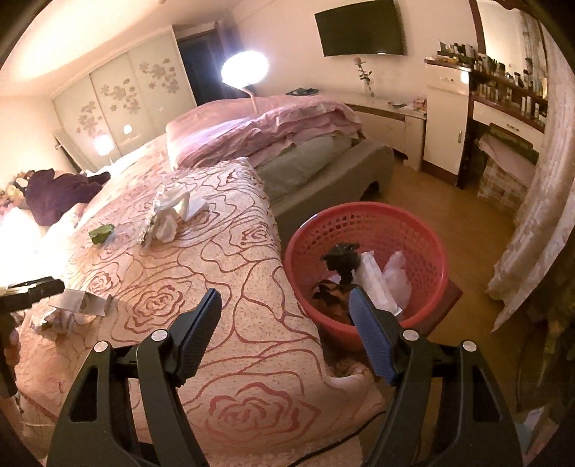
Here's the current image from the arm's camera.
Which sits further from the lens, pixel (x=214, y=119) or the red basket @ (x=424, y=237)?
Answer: Pixel (x=214, y=119).
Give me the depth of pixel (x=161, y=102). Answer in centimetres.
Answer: Roughly 263.2 centimetres.
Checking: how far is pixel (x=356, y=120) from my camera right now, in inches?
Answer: Roughly 38.7 inches.
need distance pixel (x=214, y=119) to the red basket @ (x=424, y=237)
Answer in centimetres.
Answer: Roughly 108.2 centimetres.
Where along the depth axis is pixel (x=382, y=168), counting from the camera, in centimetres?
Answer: Roughly 106.2 centimetres.
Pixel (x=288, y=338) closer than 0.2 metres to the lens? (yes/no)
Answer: Yes.
